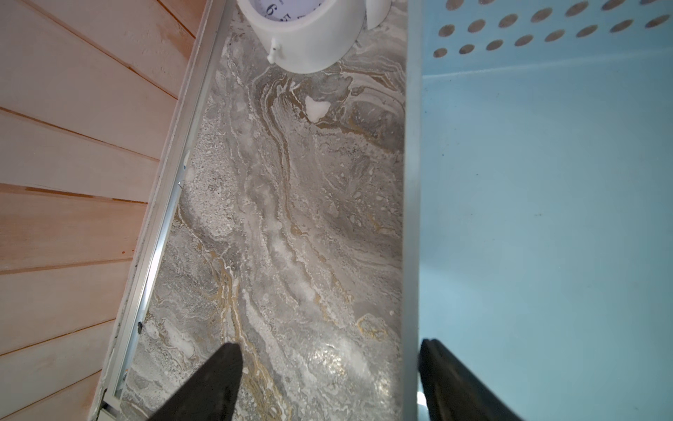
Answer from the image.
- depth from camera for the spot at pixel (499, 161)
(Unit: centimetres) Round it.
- 15 centimetres
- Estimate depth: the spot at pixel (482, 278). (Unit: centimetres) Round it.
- 15 centimetres
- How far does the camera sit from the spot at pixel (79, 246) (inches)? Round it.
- 9 inches
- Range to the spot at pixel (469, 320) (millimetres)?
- 154 millimetres
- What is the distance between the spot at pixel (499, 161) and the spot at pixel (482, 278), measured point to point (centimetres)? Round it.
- 7 centimetres
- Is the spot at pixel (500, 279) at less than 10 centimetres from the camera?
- No
